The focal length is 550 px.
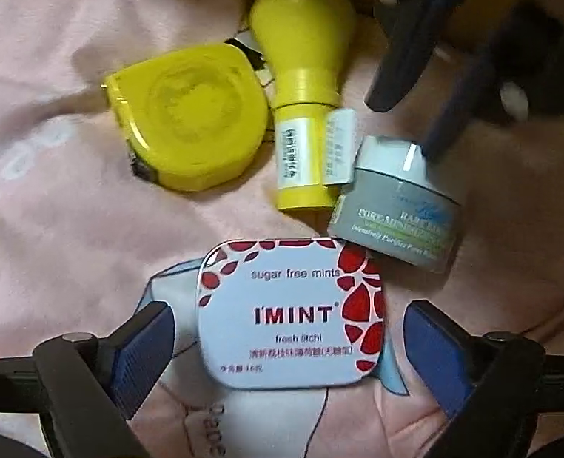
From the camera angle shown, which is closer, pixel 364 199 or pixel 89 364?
pixel 89 364

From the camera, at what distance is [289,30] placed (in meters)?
0.181

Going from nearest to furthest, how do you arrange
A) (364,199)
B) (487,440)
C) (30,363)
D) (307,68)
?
(487,440), (30,363), (364,199), (307,68)

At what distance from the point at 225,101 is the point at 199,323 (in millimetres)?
75

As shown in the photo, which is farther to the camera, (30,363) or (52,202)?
(52,202)

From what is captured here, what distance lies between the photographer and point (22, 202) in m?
0.168

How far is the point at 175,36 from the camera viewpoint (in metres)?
0.197

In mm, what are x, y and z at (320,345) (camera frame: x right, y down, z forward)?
(12, 36, 166)

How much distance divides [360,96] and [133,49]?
0.085 meters

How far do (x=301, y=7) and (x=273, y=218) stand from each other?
7.4 centimetres

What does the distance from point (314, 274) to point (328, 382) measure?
0.034m

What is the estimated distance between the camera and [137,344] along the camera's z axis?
115 millimetres

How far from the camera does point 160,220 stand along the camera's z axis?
18.5 cm

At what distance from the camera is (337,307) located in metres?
0.168

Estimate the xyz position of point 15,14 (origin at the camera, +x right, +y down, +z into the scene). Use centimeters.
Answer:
(-10.6, -8.2, 18.8)

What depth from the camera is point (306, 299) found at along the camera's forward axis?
0.167 m

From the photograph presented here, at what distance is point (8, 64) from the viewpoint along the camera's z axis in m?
0.181

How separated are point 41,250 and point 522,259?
15.4cm

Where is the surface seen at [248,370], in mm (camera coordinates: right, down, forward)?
(-10, 44, 166)

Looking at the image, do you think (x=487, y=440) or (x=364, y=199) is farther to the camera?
(x=364, y=199)

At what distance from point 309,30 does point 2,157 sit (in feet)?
0.374

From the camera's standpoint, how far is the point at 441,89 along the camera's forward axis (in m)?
0.186

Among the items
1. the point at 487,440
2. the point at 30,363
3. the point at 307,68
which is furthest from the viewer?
the point at 307,68
